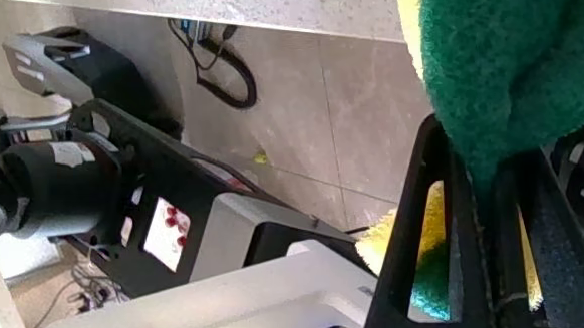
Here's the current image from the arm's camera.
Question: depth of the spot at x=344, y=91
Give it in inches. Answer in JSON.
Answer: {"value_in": 62.9}

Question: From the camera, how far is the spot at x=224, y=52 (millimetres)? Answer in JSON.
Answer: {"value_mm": 1839}

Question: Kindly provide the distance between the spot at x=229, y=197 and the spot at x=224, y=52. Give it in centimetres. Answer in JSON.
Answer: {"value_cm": 131.6}

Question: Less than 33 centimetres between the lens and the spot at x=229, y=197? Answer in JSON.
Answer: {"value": false}

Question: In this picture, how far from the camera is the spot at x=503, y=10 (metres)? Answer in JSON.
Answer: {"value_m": 0.090}

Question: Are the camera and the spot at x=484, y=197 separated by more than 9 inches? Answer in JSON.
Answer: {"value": false}

